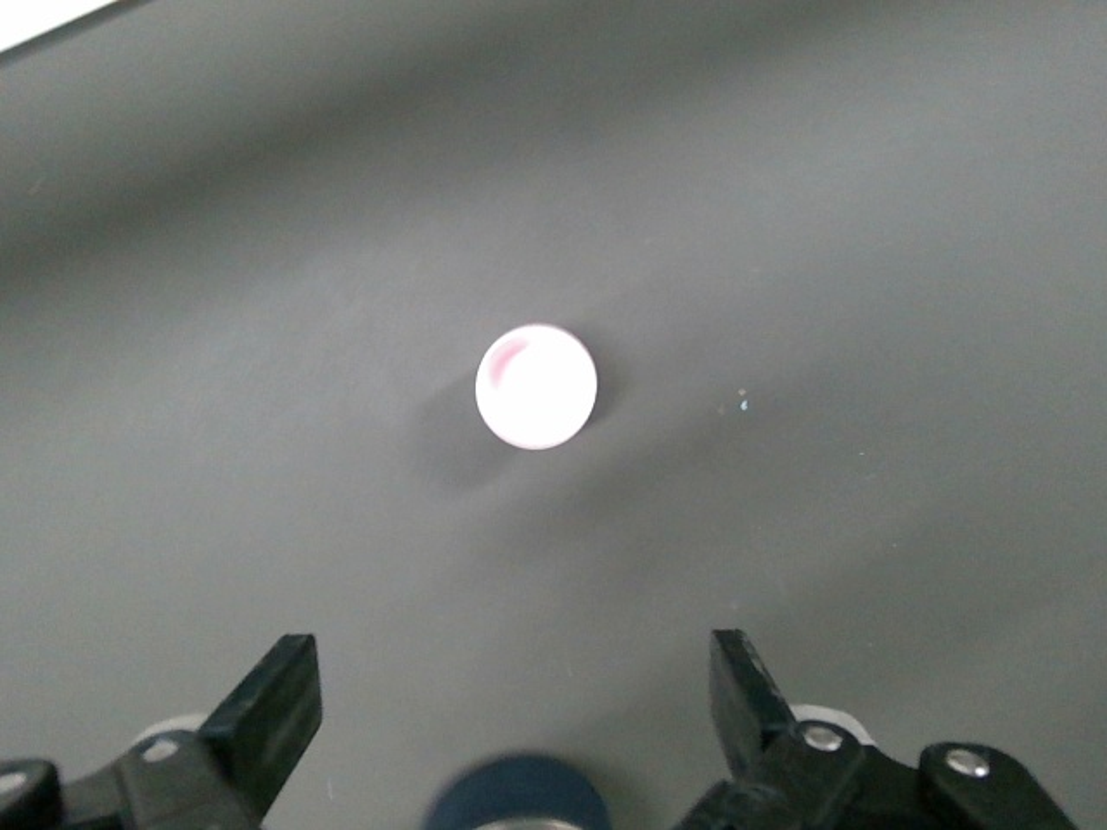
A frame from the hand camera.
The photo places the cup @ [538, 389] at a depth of 44.8 centimeters.
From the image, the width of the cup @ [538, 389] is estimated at 7.9 centimeters.
